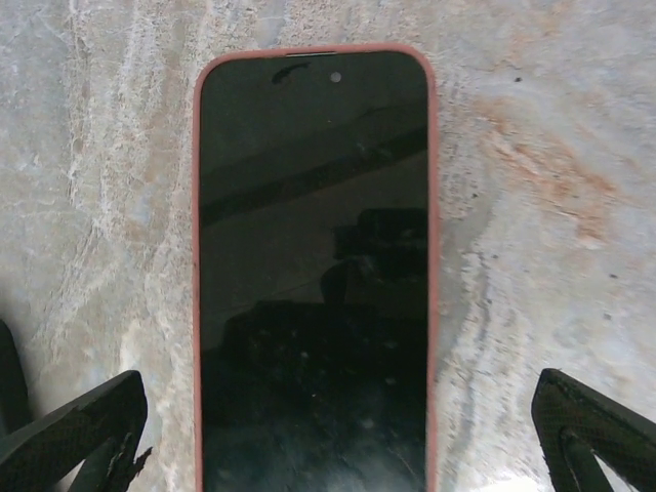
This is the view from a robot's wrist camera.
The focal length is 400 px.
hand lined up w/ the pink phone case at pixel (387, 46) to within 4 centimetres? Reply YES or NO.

NO

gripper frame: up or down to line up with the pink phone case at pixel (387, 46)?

up

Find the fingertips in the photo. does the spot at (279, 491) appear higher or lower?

lower

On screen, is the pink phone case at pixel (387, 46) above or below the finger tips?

above

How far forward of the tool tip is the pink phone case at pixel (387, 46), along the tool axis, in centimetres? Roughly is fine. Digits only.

6

